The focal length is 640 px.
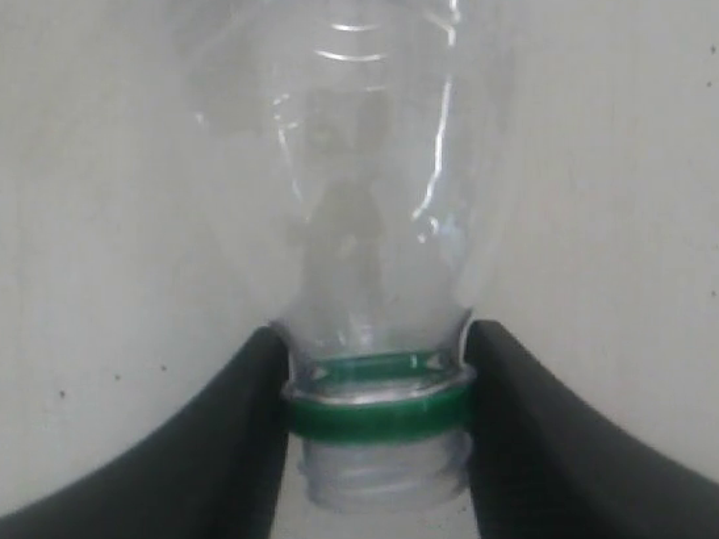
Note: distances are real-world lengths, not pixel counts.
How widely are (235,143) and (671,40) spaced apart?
98 mm

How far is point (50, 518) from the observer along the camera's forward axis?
6.6 cm

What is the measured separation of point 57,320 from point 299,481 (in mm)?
62

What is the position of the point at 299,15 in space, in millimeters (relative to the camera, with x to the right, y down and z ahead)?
(-13, -56, 143)

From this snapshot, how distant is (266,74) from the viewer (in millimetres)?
144

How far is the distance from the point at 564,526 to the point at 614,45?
11.1cm

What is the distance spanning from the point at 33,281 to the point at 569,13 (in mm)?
130

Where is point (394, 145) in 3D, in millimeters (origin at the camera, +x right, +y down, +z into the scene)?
(8, -27, 141)

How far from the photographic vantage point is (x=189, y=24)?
0.145m

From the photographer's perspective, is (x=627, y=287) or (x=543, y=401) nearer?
(x=543, y=401)

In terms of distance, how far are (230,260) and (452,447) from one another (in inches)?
2.47

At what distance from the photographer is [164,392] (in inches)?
5.56

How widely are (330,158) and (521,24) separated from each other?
5.1cm

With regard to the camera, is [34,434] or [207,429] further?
[34,434]

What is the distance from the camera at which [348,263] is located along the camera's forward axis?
0.139 m

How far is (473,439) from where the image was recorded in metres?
0.113

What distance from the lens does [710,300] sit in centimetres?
13.7

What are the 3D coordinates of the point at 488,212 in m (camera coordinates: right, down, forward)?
(0.028, -0.012, 0.140)

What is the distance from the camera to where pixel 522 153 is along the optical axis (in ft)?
0.459

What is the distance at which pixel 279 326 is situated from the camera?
14.1 cm
